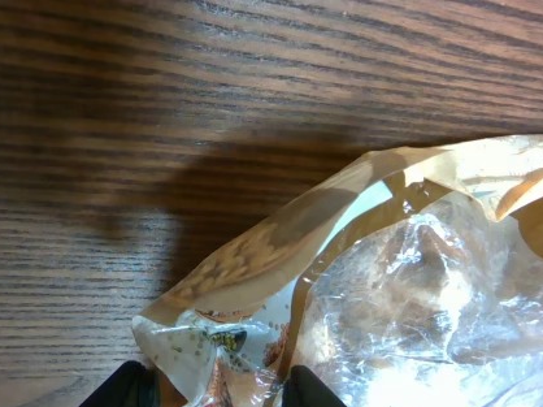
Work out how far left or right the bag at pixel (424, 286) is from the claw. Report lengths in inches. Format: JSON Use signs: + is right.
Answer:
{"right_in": 2.2}
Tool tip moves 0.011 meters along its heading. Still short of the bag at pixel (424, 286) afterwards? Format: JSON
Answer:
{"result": true}
